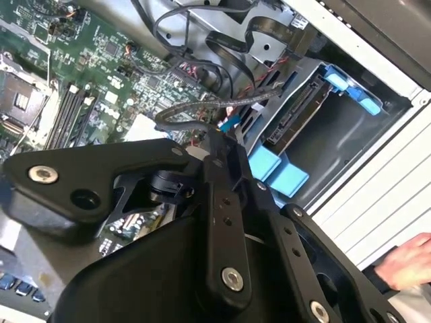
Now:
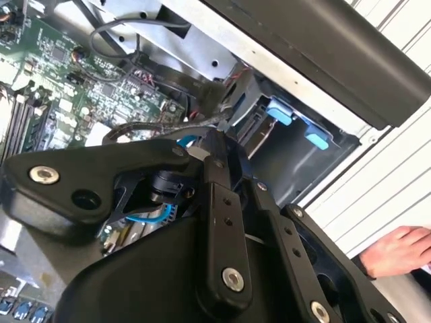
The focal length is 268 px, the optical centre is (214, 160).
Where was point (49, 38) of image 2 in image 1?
[104, 34]
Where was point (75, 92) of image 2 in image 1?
[121, 85]
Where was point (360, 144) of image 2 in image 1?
[412, 106]
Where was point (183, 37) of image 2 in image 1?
[240, 22]
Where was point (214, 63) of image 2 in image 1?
[266, 47]
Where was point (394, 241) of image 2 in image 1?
[415, 248]
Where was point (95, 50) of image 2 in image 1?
[144, 45]
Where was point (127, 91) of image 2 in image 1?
[170, 83]
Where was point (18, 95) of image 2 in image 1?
[71, 86]
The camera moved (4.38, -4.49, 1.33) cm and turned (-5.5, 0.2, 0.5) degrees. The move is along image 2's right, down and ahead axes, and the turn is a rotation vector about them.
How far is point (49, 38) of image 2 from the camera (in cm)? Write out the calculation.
In image 1: (104, 34)
Lens distortion: small
With the camera's turn undone = (104, 34) rotated by (5.5, -0.2, -0.5) degrees = (96, 2)
Parallax in x = 96 - 49 = 47 px
Pixels from centre = 96 - 214 = -118 px
Depth = (focal length * move right - pixels from centre * move ahead) / parallax = (268 * 4.38 - (-118) * 1.33) / 47 = (1173.84 - (-156.94)) / 47 = 1330.78 / 47 = 28.3 cm
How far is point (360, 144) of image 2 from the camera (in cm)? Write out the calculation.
In image 1: (412, 106)
Lens distortion: small
With the camera's turn undone = (412, 106) rotated by (5.5, -0.2, -0.5) degrees = (415, 77)
Parallax in y = 77 - 144 = -67 px
Pixels from centre = 77 - 160 = -83 px
Depth = (focal length * move down - pixels from centre * move ahead) / parallax = (268 * (-4.49) - (-83) * 1.33) / (-67) = (-1203.32 - (-110.39)) / (-67) = -1092.93 / (-67) = 16.3 cm
